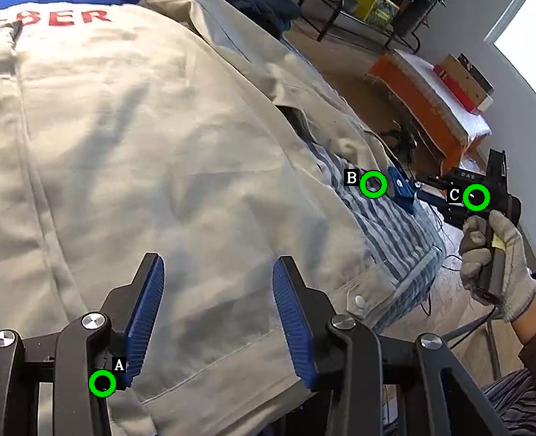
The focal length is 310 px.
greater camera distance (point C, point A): Point C.
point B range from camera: 46 centimetres.
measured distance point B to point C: 17 centimetres.
